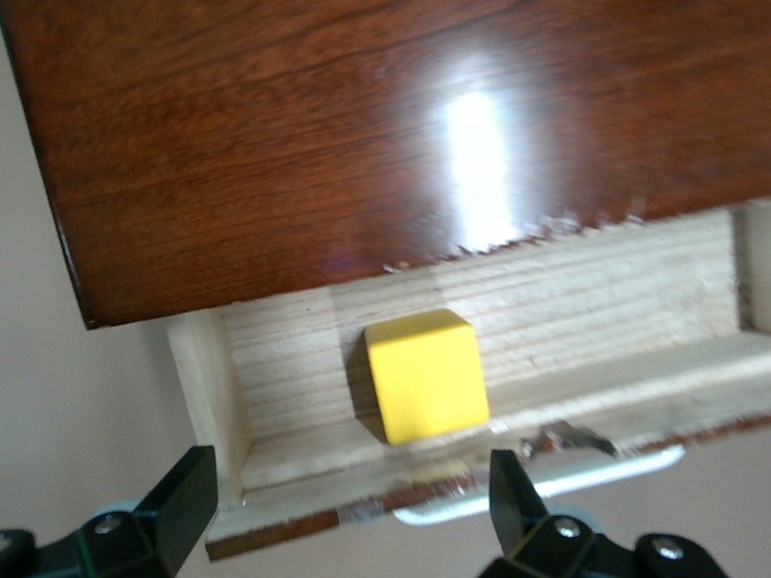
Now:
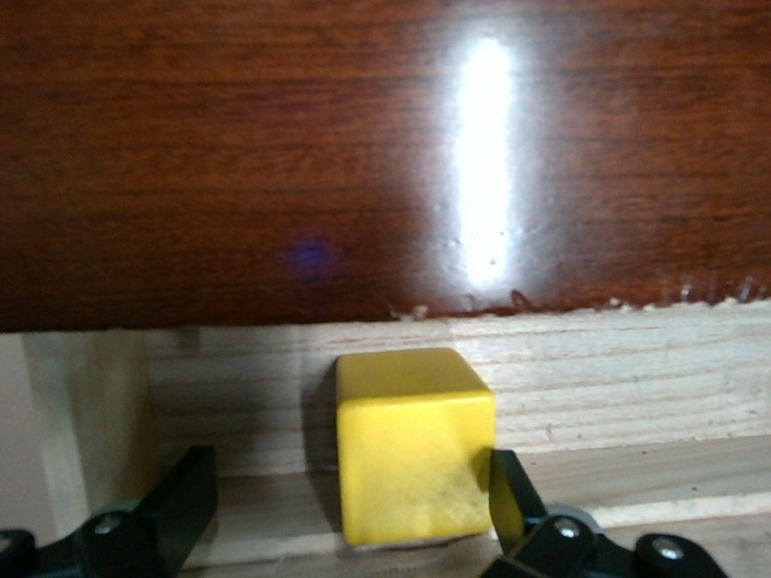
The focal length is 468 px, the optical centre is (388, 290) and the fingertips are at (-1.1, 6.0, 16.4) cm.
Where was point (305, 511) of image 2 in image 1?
[359, 435]
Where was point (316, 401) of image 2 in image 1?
[354, 362]
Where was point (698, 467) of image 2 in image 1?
[646, 366]
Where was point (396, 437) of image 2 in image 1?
[411, 364]
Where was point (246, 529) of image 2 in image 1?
[320, 452]
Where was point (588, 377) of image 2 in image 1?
[553, 314]
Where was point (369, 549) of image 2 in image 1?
[407, 446]
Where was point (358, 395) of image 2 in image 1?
[380, 340]
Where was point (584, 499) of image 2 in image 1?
[558, 397]
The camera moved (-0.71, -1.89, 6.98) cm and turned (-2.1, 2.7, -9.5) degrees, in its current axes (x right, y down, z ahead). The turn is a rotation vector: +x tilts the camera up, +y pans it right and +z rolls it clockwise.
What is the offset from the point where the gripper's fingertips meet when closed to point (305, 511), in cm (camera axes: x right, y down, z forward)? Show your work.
Same point in image 1: (359, 435)
Lens distortion: small
With the camera's turn undone = (359, 435) rotated by (2.1, -2.7, 9.5) degrees = (315, 409)
Disparity in y = 409 - 511 = -102 px
Pixels from centre = 409 - 290 = 119 px
Depth = (focal length * move down - pixels from centre * move ahead) / disparity = (468 * (-1.89) - 119 * 6.98) / (-102) = (-884.52 - 830.62) / (-102) = -1715.14 / (-102) = 16.8 cm
Right of the camera = (x - centre x) * depth / focal length = (305 - 388) * 16.8 / 468 = -3.0 cm
Down from the camera = (y - centre y) * depth / focal length = (511 - 290) * 16.8 / 468 = 7.9 cm
From the fingertips = (right, down, depth) - fingertips = (-3.0, 7.9, 16.8) - (-1.1, 6.0, 16.4) = (-1.9, 1.9, 0.4) cm
Between the fingers? no
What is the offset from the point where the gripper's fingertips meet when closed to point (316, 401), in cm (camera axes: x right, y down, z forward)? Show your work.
Same point in image 1: (354, 362)
Lens distortion: small
With the camera's turn undone = (354, 362) rotated by (2.1, -2.7, 9.5) degrees = (322, 337)
Disparity in y = 337 - 401 = -64 px
Pixels from centre = 337 - 290 = 47 px
Depth = (focal length * move down - pixels from centre * move ahead) / disparity = (468 * (-1.89) - 47 * 6.98) / (-64) = (-884.52 - 328.06) / (-64) = -1212.58 / (-64) = 18.9 cm
Right of the camera = (x - centre x) * depth / focal length = (316 - 388) * 18.9 / 468 = -2.9 cm
Down from the camera = (y - centre y) * depth / focal length = (401 - 290) * 18.9 / 468 = 4.5 cm
From the fingertips = (right, down, depth) - fingertips = (-2.9, 4.5, 18.9) - (-1.1, 6.0, 16.4) = (-1.8, -1.5, 2.5) cm
Between the fingers? no
